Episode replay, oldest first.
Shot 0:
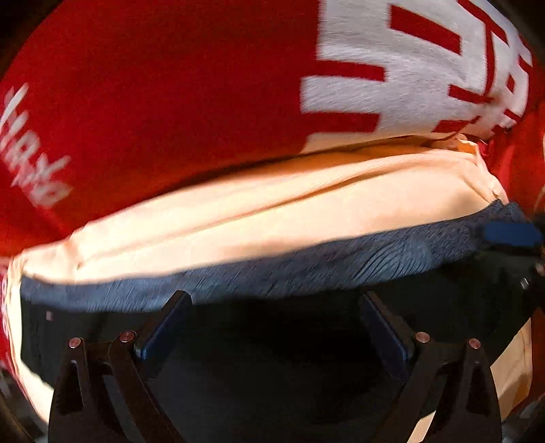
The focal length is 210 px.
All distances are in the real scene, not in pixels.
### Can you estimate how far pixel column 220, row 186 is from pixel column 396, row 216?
distance from pixel column 396, row 216 to pixel column 220, row 186 is roughly 5.5 in

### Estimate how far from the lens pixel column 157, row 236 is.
By my estimate, pixel column 157, row 236 is 6.3 in from the camera.

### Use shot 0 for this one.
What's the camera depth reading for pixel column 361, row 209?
Pixel column 361, row 209 appears at a camera distance of 5.9 in.

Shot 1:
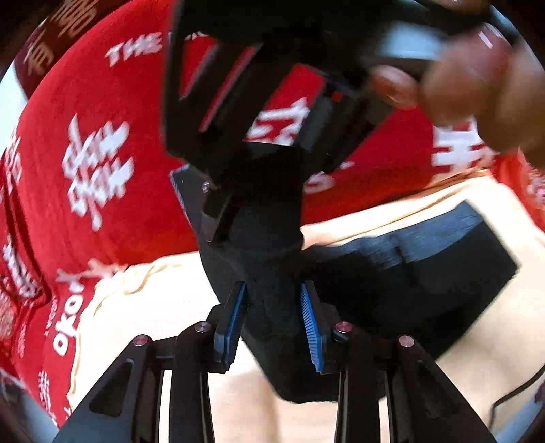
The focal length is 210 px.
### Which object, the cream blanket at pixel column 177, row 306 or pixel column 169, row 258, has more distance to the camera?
Of the cream blanket at pixel column 177, row 306 and pixel column 169, row 258, the more distant from the viewpoint is pixel column 169, row 258.

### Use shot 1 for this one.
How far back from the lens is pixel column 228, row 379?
The camera sees pixel column 228, row 379 at a depth of 9.5 in.

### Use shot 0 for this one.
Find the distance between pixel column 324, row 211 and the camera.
The camera sees pixel column 324, row 211 at a depth of 5.9 in.

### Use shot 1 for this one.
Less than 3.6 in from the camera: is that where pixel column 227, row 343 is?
yes

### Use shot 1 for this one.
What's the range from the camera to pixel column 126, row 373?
The distance from the camera to pixel column 126, row 373 is 1.8 in.

